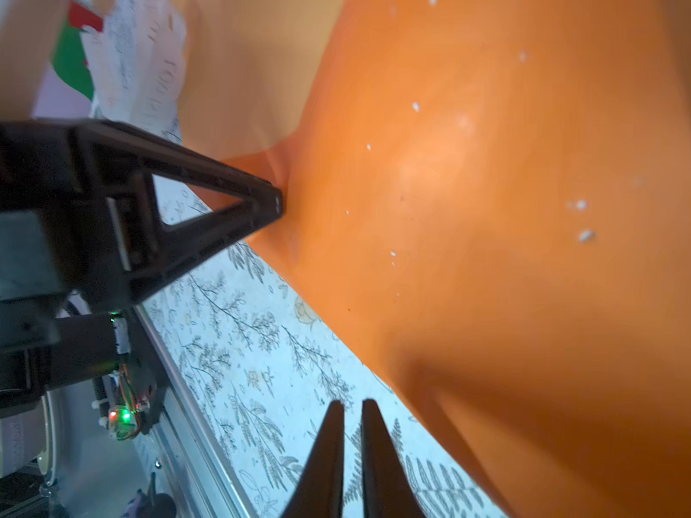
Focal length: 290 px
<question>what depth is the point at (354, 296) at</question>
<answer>13.5 centimetres.</answer>
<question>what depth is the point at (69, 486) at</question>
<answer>51.0 centimetres.</answer>
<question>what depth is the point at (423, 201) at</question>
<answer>9.0 centimetres.</answer>
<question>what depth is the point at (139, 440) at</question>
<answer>31.2 centimetres.</answer>
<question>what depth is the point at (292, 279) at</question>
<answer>16.7 centimetres.</answer>
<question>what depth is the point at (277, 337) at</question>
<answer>18.0 centimetres.</answer>
